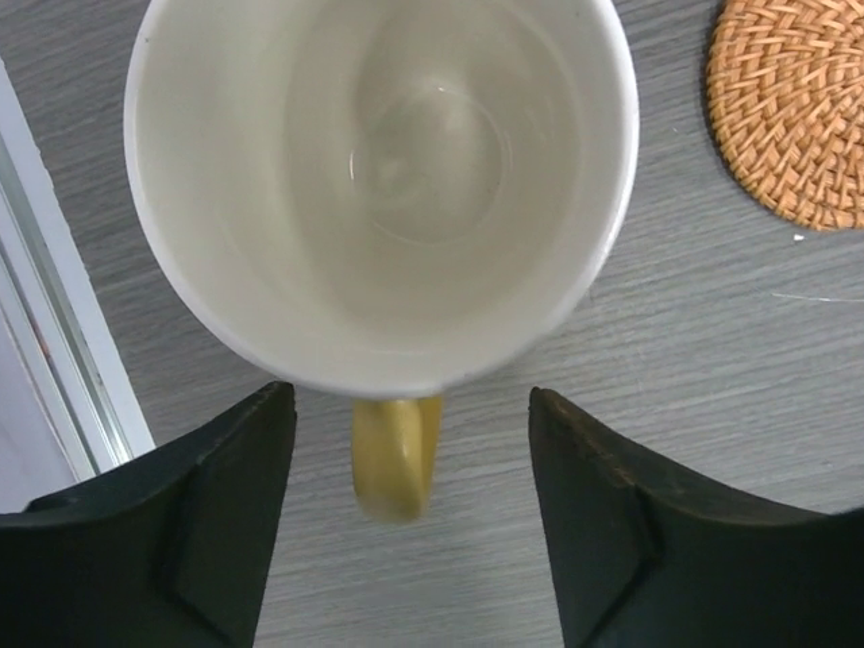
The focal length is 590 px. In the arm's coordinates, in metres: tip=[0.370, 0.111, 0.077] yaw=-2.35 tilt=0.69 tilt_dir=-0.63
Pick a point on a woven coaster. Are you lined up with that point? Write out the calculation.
Woven coaster: pixel (853, 108)
Spot straight below the gripper: (409, 397)
Gap right in the picture ≈ 0.126 m
Gap up in the picture ≈ 0.078 m
Picture right, in the arm's axes = (cos(yaw), sin(yaw)) = (cos(-2.35), sin(-2.35)) = (-0.703, -0.711)
Picture up, in the arm's axes = (-sin(yaw), cos(yaw)) = (0.711, -0.703)
Move = gap right × picture right + gap up × picture up = 0.126 × (-0.703, -0.711) + 0.078 × (0.711, -0.703) = (-0.033, -0.144) m
Goal = tip + move = (0.370, 0.111) + (-0.033, -0.144) = (0.337, -0.033) m
Distance to move = √((-0.033)² + (-0.144)²) = 0.148 m
Lined up (within 0.02 m)? 0.148 ≥ 0.02, so no
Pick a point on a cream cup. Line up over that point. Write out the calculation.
Cream cup: pixel (381, 176)
Spot straight below the gripper: (409, 397)
Gap right in the picture ≈ -0.016 m
Gap up in the picture ≈ 0.059 m
Picture right, in the arm's axes = (cos(yaw), sin(yaw)) = (cos(-2.35), sin(-2.35)) = (-0.703, -0.711)
Picture up, in the arm's axes = (-sin(yaw), cos(yaw)) = (0.711, -0.703)
Move = gap right × picture right + gap up × picture up = -0.016 × (-0.703, -0.711) + 0.059 × (0.711, -0.703) = (0.053, -0.030) m
Goal = tip + move = (0.370, 0.111) + (0.053, -0.030) = (0.423, 0.081) m
Distance to move = √(0.053² + (-0.030)²) = 0.061 m
Lined up to begin with (within 0.02 m)? 0.061 ≥ 0.02, so no
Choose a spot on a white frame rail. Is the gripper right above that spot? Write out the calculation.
White frame rail: pixel (23, 311)
Spot straight below the gripper: (409, 397)
Gap right in the picture ≈ -0.159 m
Gap up in the picture ≈ 0.010 m
Picture right, in the arm's axes = (cos(yaw), sin(yaw)) = (cos(-2.35), sin(-2.35)) = (-0.703, -0.711)
Picture up, in the arm's axes = (-sin(yaw), cos(yaw)) = (0.711, -0.703)
Move = gap right × picture right + gap up × picture up = -0.159 × (-0.703, -0.711) + 0.010 × (0.711, -0.703) = (0.119, 0.106) m
Goal = tip + move = (0.370, 0.111) + (0.119, 0.106) = (0.489, 0.217) m
Distance to move = √(0.119² + 0.106²) = 0.159 m
Lined up (within 0.02 m)? 0.159 ≥ 0.02, so no
